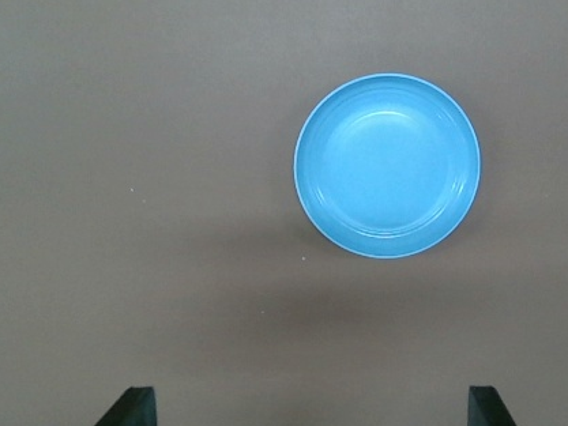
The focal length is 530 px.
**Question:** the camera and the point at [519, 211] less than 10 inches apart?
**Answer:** no

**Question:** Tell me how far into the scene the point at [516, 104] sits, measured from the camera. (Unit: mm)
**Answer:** approximately 543 millimeters

